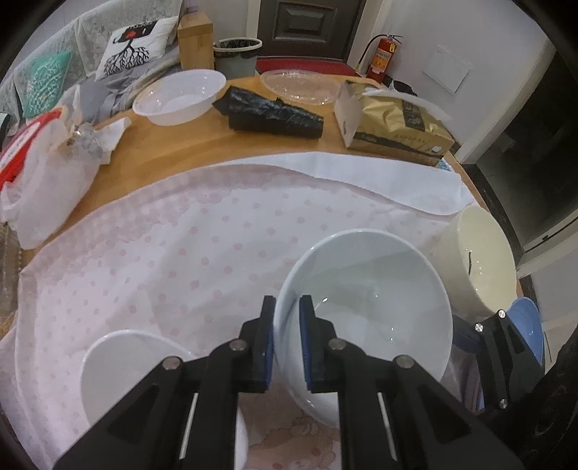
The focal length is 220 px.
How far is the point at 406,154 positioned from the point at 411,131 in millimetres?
41

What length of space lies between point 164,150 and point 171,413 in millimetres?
271

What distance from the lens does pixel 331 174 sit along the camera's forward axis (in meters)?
0.221

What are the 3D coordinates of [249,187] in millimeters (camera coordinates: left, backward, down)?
(39, -214, -58)

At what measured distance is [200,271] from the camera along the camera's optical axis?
17.4 centimetres

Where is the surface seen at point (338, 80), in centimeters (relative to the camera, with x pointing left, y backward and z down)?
(-10.4, -35.5, -33.8)

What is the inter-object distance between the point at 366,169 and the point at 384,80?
1.854 meters

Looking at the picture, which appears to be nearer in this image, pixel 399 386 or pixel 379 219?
pixel 399 386

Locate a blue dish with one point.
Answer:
(527, 325)

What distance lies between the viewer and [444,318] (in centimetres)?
11.5

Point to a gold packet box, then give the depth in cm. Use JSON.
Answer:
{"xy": [393, 122], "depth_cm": 21.2}

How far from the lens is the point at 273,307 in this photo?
106 millimetres

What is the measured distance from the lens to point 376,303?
155 mm

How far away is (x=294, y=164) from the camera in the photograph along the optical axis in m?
0.215

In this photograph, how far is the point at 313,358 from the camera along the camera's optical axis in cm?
7.3

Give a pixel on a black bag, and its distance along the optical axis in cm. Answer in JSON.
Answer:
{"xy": [271, 115], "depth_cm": 22.4}

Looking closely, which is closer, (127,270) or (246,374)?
(246,374)

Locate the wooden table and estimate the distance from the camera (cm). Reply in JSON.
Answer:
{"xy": [202, 137], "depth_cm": 23.8}

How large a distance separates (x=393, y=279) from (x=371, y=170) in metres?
0.140

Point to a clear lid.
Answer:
[299, 86]

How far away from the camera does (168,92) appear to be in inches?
9.99

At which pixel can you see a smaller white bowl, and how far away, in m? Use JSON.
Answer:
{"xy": [119, 357], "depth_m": 0.096}

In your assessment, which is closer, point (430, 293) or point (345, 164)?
point (430, 293)
